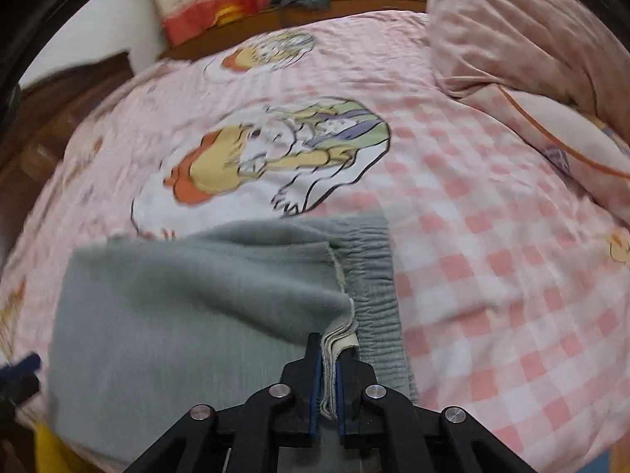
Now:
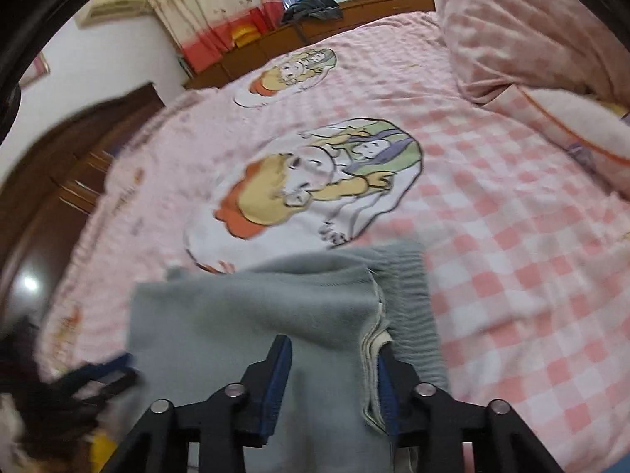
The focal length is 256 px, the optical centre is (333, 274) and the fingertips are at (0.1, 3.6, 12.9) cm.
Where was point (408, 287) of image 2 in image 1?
[371, 269]
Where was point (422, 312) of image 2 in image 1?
[386, 298]
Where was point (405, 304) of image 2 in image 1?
[368, 287]
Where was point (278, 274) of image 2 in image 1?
[223, 244]
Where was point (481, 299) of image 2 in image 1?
[450, 282]
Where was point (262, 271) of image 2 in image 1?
[205, 238]
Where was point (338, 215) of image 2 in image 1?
[292, 184]
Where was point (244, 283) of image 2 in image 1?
[187, 253]
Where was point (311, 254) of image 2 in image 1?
[261, 223]
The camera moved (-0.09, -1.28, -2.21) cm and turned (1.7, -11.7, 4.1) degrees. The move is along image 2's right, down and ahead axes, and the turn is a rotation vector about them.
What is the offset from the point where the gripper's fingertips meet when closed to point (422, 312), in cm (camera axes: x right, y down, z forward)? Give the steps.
In image 1: (386, 298)
Lens distortion: too large to triangulate
Depth ≈ 13.4 cm
Right of the camera ≈ 5.0 cm
Down from the camera ≈ 2.1 cm
Offset = (right, down, depth) − fingertips = (5.0, 2.1, 13.4) − (0.1, 3.6, 12.9) = (4.9, -1.5, 0.5) cm
Between the fingers? maybe
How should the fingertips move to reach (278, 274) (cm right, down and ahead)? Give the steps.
In image 1: (223, 244)
Lens distortion: too large to triangulate
Depth ≈ 18.5 cm
Right of the camera = (x − centre x) × depth / focal length = (278 − 333) × 18.5 / 256 = -4.0 cm
Down from the camera = (y − centre y) × depth / focal length = (274 − 274) × 18.5 / 256 = 0.0 cm
Offset = (right, down, depth) − fingertips = (-4.0, 0.0, 18.5) − (0.1, 3.6, 12.9) = (-4.1, -3.6, 5.6) cm
Between the fingers? no
